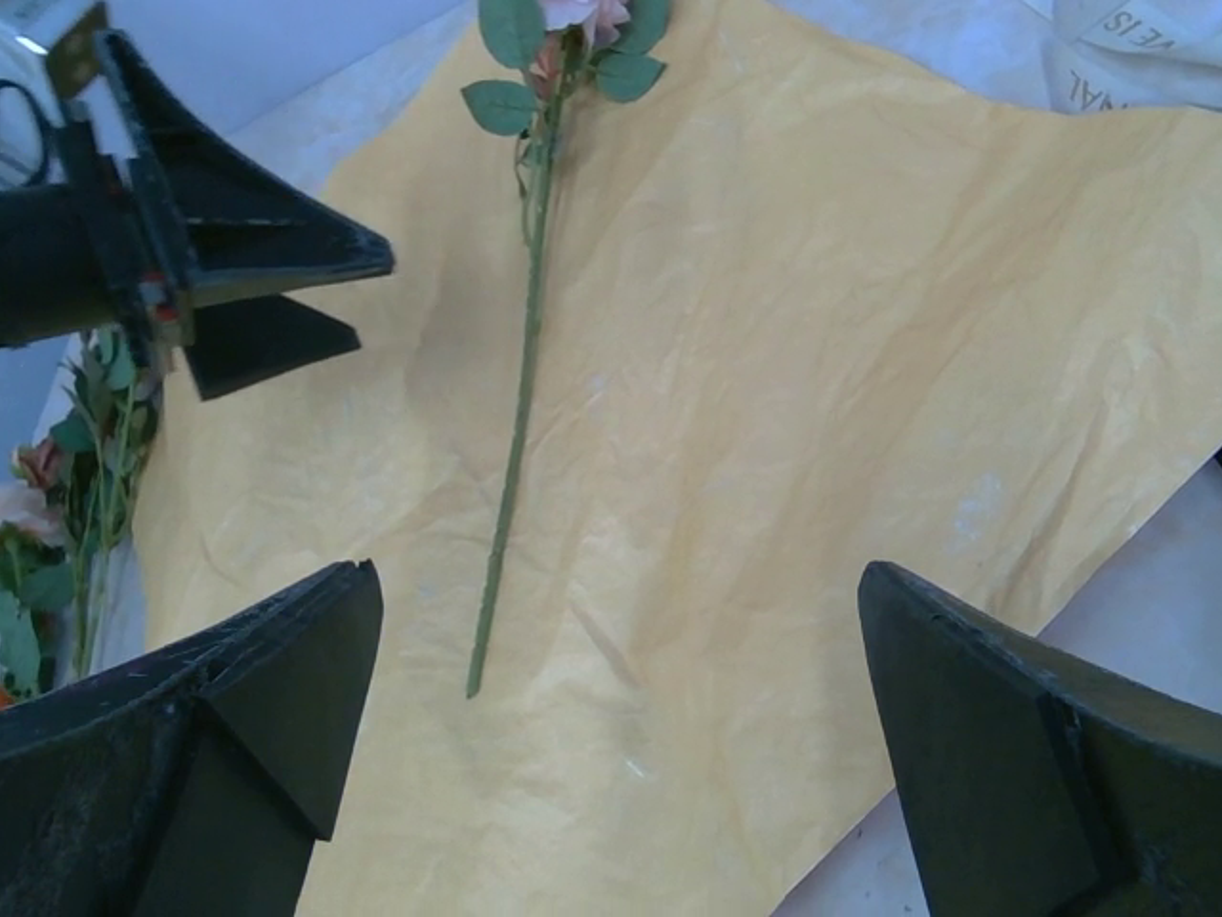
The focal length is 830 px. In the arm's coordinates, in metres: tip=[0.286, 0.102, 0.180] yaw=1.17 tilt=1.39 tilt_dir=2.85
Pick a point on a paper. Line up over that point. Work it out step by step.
Paper: at (934, 306)
Where the gripper would land: (883, 724)
Offset right in the image ≈ 0.045 m
Offset up in the image ≈ 0.144 m
Image right, in the arm's axes = (cos(yaw), sin(yaw)) = (cos(1.17), sin(1.17)) = (0.390, 0.921)
Image up, in the arm's axes = (-sin(yaw), cos(yaw)) = (-0.921, 0.390)
Move = offset right × image right + offset up × image up = 0.045 × (0.390, 0.921) + 0.144 × (-0.921, 0.390) = (-0.115, 0.098) m
Target = tip + move = (0.286, 0.102) + (-0.115, 0.098) = (0.171, 0.200) m
Distance to move = √((-0.115)² + 0.098²) = 0.151 m
Lined up to begin with (within 0.02 m)? 0.151 ≥ 0.02, so no
